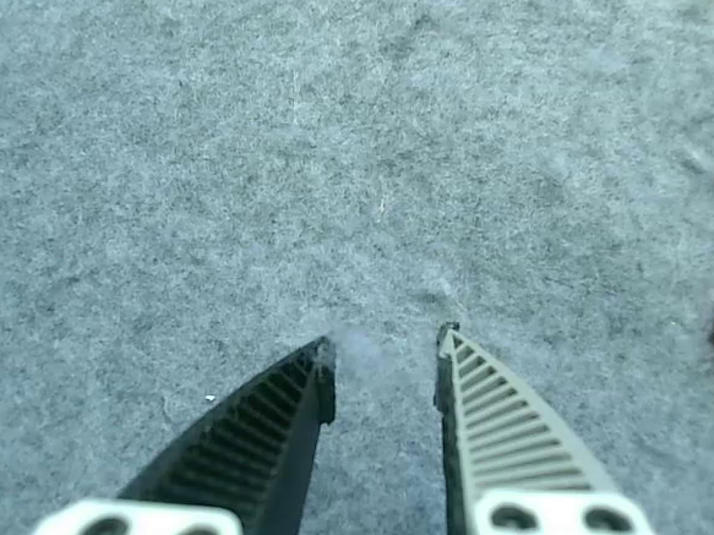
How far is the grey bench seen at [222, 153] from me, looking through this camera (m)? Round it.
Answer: 0.18 m
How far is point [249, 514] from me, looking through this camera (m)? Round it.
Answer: 0.08 m
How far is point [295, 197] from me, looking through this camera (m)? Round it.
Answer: 0.17 m
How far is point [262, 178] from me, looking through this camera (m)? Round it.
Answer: 0.18 m
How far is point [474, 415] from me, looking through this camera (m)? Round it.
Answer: 0.10 m
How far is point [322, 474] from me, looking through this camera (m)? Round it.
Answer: 0.15 m
